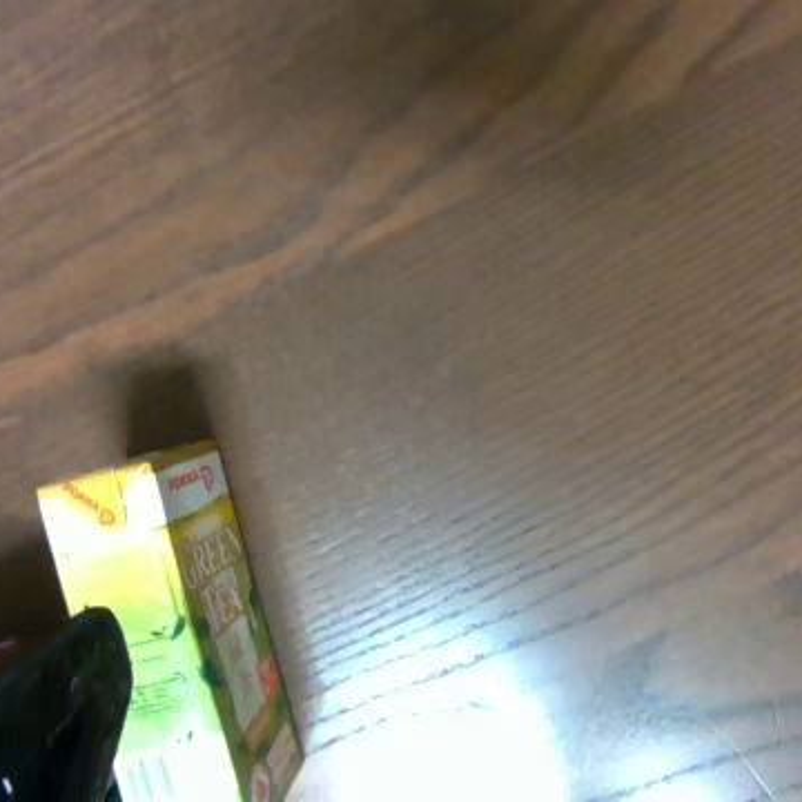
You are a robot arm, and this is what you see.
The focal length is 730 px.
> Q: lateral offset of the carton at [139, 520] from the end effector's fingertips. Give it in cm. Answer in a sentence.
To line the gripper up with the carton at [139, 520], it needs to move 10.4 centimetres to the left.
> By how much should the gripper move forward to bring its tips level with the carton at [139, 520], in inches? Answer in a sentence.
Along the tool axis, the carton at [139, 520] sits beyond the tool tip by 4.4 inches.
